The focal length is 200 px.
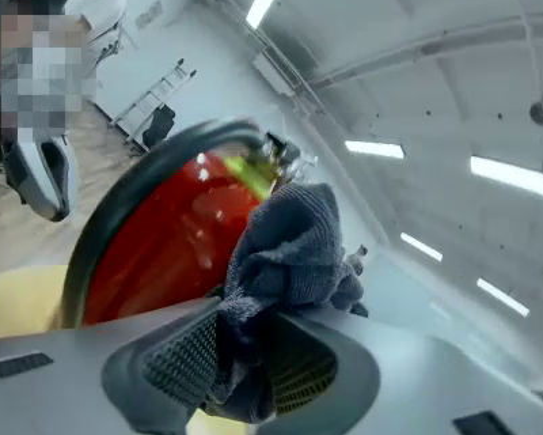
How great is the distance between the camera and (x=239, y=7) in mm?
2517

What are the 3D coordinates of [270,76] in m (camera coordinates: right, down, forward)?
(0.044, -2.700, 3.443)

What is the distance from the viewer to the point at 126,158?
8.987 feet

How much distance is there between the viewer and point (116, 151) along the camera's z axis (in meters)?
2.560

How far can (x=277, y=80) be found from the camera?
3435mm

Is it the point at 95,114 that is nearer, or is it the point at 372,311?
the point at 95,114

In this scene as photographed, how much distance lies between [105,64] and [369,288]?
8441 millimetres

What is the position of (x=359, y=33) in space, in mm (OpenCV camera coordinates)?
(1211, -2317, 1984)

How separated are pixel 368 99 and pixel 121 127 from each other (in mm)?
4766

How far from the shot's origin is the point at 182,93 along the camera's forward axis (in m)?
3.353

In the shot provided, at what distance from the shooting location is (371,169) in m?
4.872

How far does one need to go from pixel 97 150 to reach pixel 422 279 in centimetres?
749.4

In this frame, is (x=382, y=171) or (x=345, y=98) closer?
(x=345, y=98)

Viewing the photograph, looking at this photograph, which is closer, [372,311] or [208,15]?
[208,15]

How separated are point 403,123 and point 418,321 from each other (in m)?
4.476

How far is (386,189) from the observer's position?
17.961 ft

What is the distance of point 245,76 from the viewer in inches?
144.21
